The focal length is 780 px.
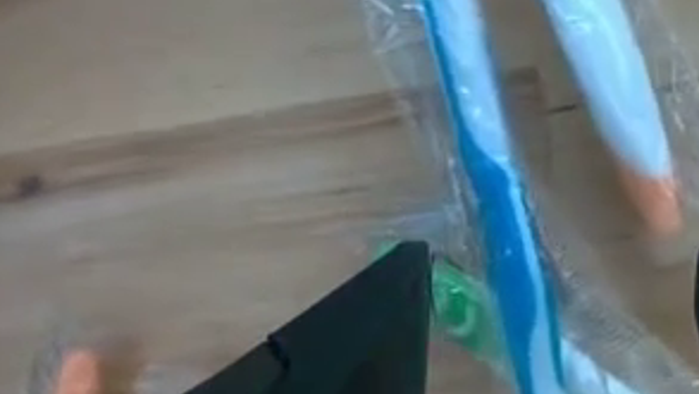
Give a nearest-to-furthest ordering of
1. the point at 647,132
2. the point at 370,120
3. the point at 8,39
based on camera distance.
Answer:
the point at 647,132
the point at 370,120
the point at 8,39

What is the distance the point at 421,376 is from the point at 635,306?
55 mm

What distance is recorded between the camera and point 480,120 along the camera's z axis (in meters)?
0.12

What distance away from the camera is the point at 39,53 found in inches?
6.47

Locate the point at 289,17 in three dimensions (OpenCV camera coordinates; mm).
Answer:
(-11, -34, 147)

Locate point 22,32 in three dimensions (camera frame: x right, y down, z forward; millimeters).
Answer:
(-64, -33, 165)

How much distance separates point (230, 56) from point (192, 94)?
1.1 centimetres

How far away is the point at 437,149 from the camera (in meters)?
0.14

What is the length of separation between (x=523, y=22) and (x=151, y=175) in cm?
7.8

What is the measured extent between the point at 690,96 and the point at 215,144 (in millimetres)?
89

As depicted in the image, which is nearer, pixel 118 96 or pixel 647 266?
pixel 647 266

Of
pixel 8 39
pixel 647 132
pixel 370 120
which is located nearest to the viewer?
pixel 647 132

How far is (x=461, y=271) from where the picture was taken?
141 millimetres

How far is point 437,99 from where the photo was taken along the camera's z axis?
0.458 ft

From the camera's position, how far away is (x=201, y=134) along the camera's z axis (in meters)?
0.15

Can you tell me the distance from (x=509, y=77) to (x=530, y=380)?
0.171ft

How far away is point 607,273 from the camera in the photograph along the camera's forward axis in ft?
0.44

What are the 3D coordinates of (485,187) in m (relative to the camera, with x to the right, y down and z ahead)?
(0.022, -0.002, 0.123)

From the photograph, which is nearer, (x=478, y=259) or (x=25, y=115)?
(x=478, y=259)

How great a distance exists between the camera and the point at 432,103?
0.14 metres

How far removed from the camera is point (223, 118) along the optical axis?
15.4 cm

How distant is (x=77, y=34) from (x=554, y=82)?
94mm

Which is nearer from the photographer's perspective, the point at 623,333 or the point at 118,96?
the point at 623,333
